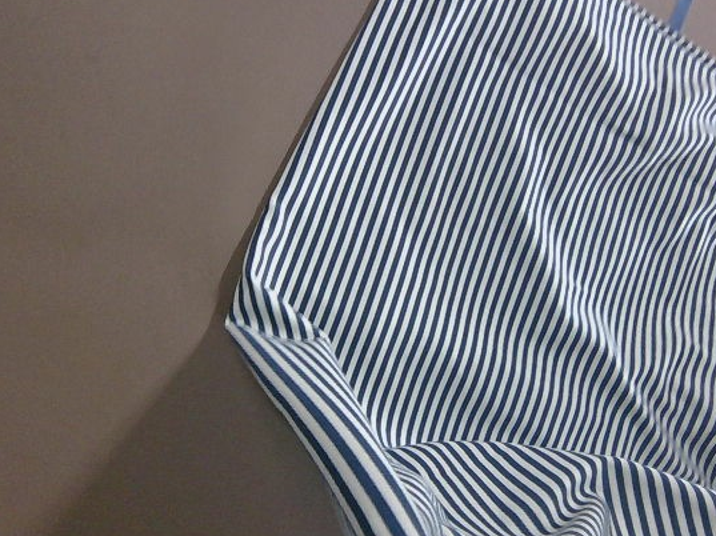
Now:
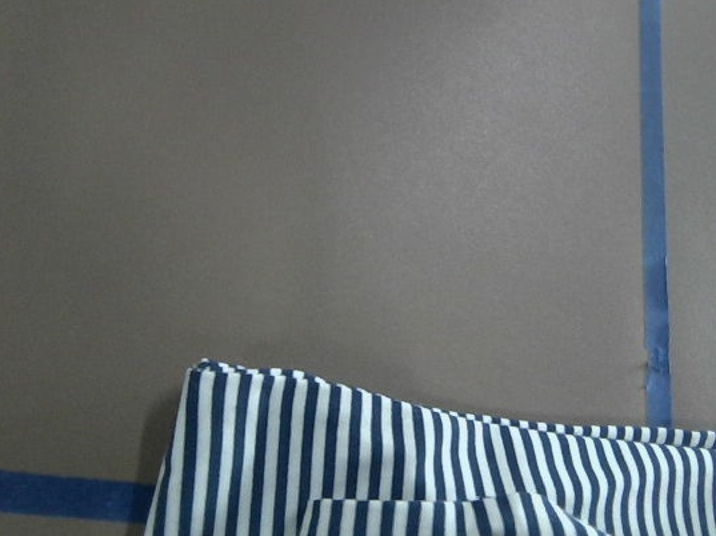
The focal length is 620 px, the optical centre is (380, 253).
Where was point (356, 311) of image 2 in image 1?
out of view
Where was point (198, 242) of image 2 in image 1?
out of view
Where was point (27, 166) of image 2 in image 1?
out of view
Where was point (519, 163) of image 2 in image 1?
out of view
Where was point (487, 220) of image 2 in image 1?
out of view
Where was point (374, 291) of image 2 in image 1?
out of view
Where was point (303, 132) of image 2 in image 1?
out of view
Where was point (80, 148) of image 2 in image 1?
out of view
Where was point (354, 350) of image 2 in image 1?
out of view
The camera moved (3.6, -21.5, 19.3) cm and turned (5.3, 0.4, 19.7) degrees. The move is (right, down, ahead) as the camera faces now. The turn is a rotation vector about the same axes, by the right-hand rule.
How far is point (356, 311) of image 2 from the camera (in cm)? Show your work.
In image 1: out of view, so can't triangulate
Estimated depth ≈ 19.2 cm
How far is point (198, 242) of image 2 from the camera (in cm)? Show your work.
In image 1: out of view, so can't triangulate
Estimated depth ≈ 18.5 cm
